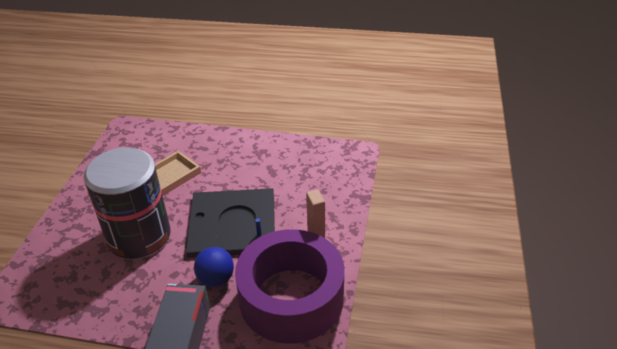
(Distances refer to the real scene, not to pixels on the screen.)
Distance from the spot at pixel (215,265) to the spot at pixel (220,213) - 0.110m
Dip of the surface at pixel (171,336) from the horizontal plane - 0°
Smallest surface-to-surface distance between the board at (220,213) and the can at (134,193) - 0.022m
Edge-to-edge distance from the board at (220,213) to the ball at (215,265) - 0.015m
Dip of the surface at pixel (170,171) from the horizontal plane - 0°
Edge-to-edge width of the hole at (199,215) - 0.011m
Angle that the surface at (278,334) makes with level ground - 90°
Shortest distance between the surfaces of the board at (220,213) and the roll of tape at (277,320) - 0.012m
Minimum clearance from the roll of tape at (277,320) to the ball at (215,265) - 0.011m
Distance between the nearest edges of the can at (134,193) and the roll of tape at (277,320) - 0.110m
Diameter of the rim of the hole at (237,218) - 0.045m
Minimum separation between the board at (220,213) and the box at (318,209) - 0.038m
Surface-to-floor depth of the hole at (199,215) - 0.004m
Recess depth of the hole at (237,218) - 0.005m
